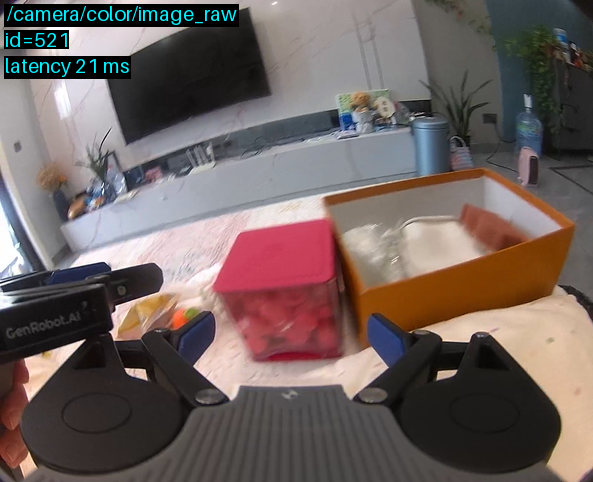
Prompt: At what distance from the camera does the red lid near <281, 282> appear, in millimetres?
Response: 242 millimeters, roughly.

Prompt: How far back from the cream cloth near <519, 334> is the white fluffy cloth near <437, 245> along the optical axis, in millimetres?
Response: About 181 millimeters further away.

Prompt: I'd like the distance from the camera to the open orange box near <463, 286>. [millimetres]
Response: The camera is 215 millimeters from the open orange box near <463, 286>.

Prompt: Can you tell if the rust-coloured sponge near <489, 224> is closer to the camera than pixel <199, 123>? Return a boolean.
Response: True

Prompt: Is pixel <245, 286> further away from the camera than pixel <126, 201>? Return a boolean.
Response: False

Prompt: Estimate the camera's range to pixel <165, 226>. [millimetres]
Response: It's roughly 1907 millimeters from the lens.

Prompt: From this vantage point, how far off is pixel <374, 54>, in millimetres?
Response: Maybe 1519 millimeters.

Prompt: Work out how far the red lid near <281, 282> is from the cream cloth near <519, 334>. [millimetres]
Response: About 193 millimeters, straight-line.

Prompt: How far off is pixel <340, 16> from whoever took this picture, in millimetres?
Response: I'd say 1375 millimeters.

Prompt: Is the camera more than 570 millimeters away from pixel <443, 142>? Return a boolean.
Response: True

